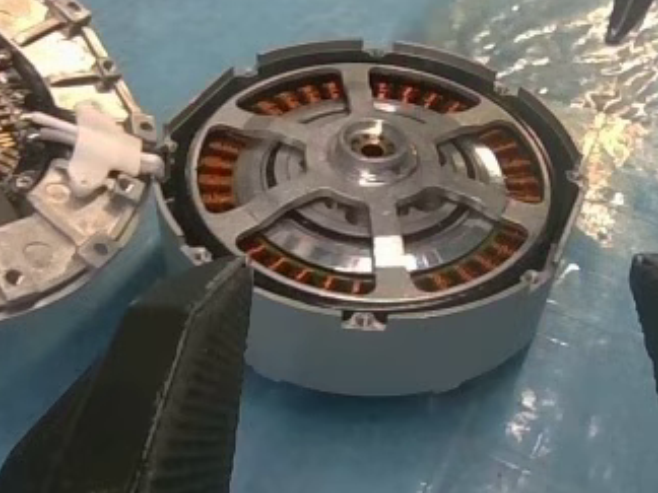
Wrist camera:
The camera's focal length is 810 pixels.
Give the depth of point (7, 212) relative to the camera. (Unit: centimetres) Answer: approximately 15.0 centimetres
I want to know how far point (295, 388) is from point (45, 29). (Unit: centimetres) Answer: approximately 9.6 centimetres
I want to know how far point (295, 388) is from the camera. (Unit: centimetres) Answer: approximately 18.0 centimetres
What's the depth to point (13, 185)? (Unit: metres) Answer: approximately 0.154 metres
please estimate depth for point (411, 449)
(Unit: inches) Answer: approximately 6.6 inches
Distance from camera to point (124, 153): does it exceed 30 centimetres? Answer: no
